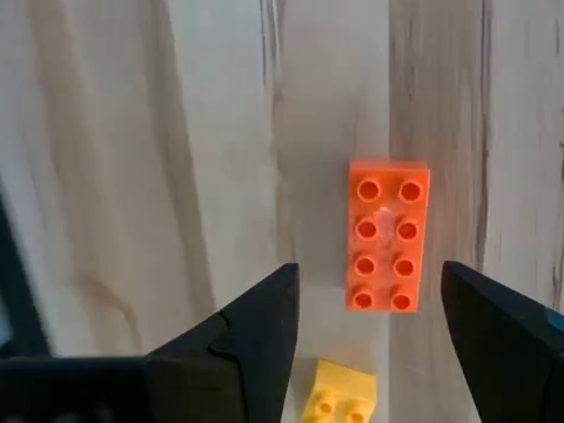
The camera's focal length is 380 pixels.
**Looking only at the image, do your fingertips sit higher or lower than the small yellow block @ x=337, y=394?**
The fingertips are higher in the image.

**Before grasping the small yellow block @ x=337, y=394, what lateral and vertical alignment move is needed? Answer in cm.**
It needs 1.1 cm to the left and 9.3 cm down.

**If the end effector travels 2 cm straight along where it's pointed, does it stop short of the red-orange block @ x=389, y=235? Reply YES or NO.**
YES

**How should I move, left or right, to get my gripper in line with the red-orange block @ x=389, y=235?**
Right, I think.

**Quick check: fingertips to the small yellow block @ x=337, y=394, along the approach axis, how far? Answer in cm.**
About 4.7 cm.

